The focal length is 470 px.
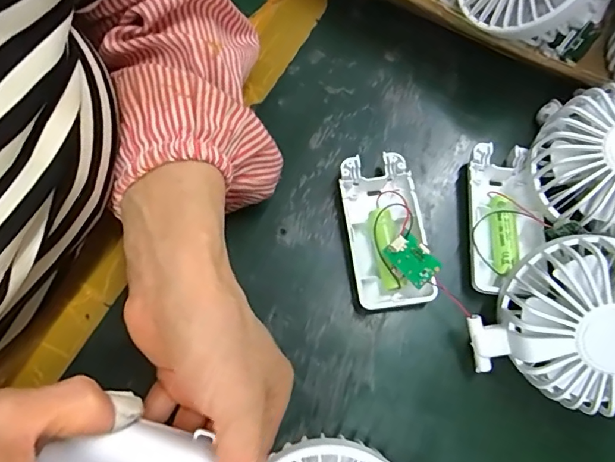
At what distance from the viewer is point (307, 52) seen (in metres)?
0.330

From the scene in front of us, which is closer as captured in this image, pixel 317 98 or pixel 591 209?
pixel 591 209

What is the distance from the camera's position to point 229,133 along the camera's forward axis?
0.236m

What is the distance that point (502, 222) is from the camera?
0.278 meters

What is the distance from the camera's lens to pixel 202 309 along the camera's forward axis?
188 millimetres

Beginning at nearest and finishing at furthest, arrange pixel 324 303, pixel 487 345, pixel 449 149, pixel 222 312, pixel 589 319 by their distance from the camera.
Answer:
pixel 222 312 < pixel 589 319 < pixel 487 345 < pixel 324 303 < pixel 449 149

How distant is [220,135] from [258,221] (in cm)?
7.2

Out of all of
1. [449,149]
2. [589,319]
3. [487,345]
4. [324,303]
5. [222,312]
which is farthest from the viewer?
[449,149]

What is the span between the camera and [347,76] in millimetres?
326

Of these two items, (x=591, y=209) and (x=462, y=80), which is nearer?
(x=591, y=209)

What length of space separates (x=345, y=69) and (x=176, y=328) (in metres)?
0.220

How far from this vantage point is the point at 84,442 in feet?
0.651

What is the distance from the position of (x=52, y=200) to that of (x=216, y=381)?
100 millimetres

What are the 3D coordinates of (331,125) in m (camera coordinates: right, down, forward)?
(0.016, -0.071, 0.314)

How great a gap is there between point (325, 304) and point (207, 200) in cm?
10.1

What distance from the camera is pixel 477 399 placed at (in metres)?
0.263

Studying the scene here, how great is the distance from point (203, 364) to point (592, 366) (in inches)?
7.09

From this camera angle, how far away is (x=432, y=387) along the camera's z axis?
0.262m

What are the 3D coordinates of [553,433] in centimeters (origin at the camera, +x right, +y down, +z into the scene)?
(13.8, 11.3, 26.2)

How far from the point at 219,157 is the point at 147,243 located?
2.22 inches

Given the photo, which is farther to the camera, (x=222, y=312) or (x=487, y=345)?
(x=487, y=345)

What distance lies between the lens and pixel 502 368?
27.1 cm

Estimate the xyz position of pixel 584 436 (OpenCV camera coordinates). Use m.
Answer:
(0.157, 0.116, 0.265)
